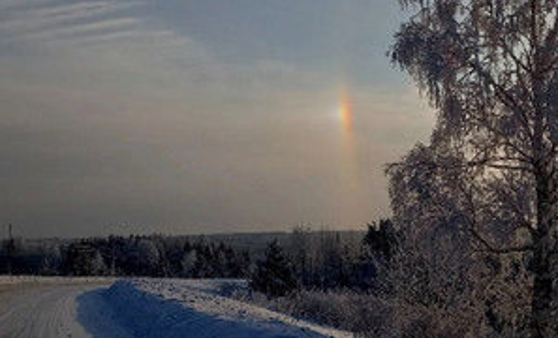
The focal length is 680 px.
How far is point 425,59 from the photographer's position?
1328 cm

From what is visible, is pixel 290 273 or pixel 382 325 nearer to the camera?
pixel 382 325

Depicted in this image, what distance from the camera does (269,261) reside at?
48.6m

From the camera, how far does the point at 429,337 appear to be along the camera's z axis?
1094cm

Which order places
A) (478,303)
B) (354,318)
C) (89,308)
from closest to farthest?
(478,303) < (354,318) < (89,308)

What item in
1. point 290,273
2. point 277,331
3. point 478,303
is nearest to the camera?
point 277,331

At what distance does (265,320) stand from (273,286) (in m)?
31.8

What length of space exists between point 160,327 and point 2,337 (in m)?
3.34

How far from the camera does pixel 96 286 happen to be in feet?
151

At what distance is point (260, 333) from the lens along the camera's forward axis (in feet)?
37.9

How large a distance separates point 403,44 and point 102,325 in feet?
34.8

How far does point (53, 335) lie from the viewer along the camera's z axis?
15.4m

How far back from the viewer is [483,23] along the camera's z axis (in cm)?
1370

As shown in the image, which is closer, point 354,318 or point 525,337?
point 525,337

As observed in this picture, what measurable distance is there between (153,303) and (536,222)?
38.0ft

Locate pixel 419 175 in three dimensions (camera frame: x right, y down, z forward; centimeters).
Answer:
(278, 11, 1349)

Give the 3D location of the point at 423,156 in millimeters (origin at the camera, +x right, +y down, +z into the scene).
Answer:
(2898, -260, 13692)

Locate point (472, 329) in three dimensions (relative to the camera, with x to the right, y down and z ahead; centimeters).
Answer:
(321, 265, 1154)

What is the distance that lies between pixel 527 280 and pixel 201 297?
1176 centimetres

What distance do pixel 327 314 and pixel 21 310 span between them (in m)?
10.1

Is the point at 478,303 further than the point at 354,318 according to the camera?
No

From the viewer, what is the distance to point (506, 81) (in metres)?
13.5

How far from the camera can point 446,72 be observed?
1322cm
